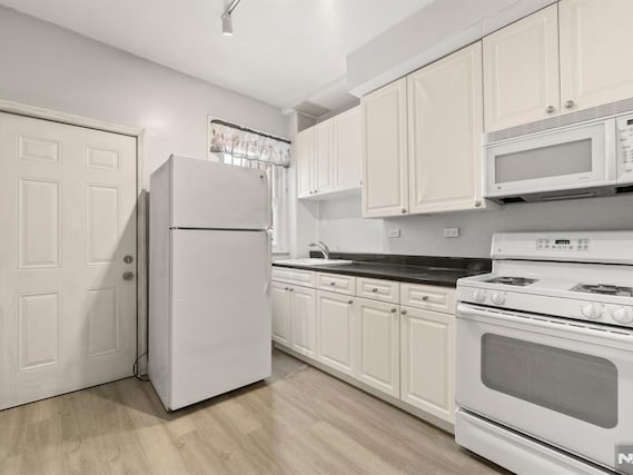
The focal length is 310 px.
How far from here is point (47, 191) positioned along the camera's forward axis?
91.5 inches

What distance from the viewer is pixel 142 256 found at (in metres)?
2.72

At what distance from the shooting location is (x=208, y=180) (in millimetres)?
2178

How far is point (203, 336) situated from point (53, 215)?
1424 millimetres

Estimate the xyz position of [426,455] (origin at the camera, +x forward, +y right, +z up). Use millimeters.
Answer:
(1626, 586, -1153)

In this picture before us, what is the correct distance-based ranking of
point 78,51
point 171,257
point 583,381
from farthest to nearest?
point 78,51
point 171,257
point 583,381

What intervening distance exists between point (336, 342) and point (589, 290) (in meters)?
1.67

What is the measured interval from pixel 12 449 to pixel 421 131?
310 centimetres

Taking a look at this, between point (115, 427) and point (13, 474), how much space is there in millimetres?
441

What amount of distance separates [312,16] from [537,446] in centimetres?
286

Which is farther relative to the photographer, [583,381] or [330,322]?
[330,322]

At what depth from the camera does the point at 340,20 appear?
7.48 feet

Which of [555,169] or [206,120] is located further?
[206,120]

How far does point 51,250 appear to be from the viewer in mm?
2348

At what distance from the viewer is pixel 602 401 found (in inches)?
47.1

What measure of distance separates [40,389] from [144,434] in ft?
3.39

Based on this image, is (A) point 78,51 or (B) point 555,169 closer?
(B) point 555,169

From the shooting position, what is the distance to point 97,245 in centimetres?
253

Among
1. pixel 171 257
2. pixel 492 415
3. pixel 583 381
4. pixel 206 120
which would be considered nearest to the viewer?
pixel 583 381

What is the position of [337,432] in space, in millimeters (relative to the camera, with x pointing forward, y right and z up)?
(1844, 129, -1153)

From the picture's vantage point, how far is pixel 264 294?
246 centimetres

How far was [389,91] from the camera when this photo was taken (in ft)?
8.01

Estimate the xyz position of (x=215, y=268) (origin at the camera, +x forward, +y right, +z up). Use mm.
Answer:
(2210, -702, -217)
